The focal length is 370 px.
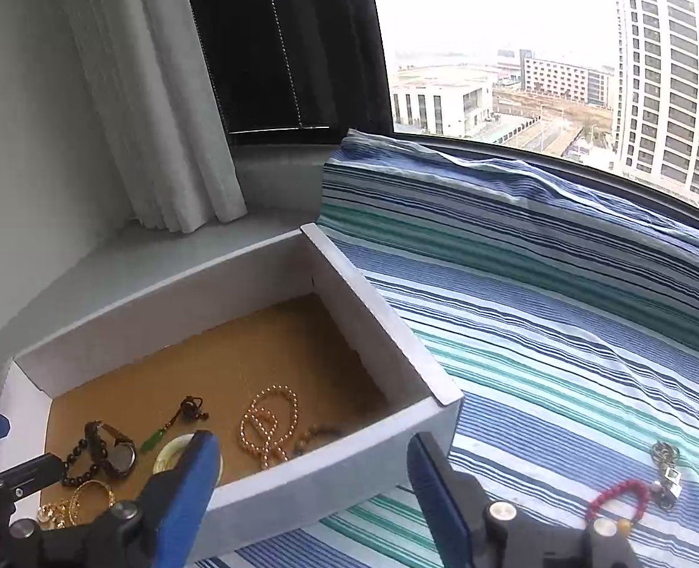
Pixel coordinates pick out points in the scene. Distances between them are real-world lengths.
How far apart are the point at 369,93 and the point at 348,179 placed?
192 mm

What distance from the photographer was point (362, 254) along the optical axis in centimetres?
59.5

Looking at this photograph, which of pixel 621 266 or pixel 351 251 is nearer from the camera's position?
pixel 621 266

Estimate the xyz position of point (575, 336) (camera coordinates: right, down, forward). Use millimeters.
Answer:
(288, 55, 407)

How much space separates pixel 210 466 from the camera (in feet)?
0.32

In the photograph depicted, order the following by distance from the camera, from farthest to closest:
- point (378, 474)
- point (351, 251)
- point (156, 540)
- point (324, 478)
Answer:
1. point (351, 251)
2. point (378, 474)
3. point (324, 478)
4. point (156, 540)

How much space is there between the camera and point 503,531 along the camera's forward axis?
64 mm

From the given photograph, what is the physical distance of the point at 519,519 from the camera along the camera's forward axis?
0.07 meters

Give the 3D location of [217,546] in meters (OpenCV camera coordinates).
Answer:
(-0.106, 0.214, 0.236)

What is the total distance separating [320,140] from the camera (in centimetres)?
76.1

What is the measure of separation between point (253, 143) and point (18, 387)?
2.398ft

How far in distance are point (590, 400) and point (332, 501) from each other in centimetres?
29.4

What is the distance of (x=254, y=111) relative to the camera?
0.82 metres

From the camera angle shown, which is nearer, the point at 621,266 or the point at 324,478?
the point at 324,478

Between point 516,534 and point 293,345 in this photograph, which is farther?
point 293,345

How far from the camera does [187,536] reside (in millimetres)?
71

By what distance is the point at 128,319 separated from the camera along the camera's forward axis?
425 millimetres

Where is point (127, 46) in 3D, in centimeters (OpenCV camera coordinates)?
(-40.1, -47.9, 51.5)

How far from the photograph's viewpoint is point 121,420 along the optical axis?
1.228 ft

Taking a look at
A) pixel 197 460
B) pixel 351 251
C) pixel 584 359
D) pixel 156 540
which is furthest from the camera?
pixel 351 251

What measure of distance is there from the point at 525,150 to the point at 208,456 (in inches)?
25.78

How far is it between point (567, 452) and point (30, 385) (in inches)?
26.80

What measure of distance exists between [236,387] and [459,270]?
13.82 inches
